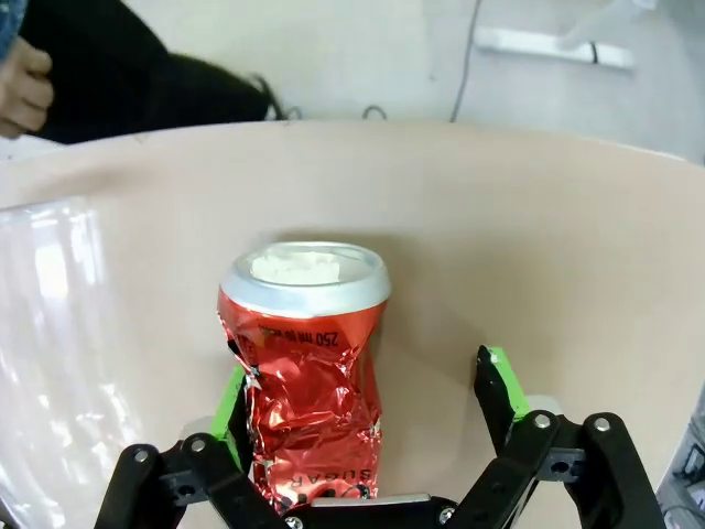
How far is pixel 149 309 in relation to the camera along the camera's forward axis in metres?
0.145

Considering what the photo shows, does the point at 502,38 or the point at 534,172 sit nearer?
the point at 534,172

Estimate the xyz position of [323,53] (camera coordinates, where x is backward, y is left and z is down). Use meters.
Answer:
(-0.600, 0.057, -0.366)

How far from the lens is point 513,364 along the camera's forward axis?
0.140 meters

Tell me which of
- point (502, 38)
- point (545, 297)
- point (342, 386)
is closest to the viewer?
point (342, 386)

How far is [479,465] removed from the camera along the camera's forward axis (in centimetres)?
15.2

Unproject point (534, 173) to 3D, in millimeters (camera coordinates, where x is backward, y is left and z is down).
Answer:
(-123, -60, -33)

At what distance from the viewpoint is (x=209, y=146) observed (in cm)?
12.9

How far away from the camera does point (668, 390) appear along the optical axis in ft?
0.444

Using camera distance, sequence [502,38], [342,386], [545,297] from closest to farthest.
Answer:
1. [342,386]
2. [545,297]
3. [502,38]

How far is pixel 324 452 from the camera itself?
10.2cm

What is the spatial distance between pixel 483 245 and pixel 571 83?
2.152ft

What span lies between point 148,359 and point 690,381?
9.57 inches

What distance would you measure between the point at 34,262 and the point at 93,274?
1.62 inches

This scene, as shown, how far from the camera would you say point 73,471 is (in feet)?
0.557

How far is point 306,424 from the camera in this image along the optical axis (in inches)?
3.98

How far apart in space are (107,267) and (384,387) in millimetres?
122

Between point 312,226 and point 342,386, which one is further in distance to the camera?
point 312,226

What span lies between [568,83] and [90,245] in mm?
737

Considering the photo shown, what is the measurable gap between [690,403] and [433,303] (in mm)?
143

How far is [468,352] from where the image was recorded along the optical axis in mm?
140

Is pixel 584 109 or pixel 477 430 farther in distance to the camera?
pixel 584 109

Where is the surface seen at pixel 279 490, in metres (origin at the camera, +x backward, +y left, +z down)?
(-0.099, 0.022, 0.061)
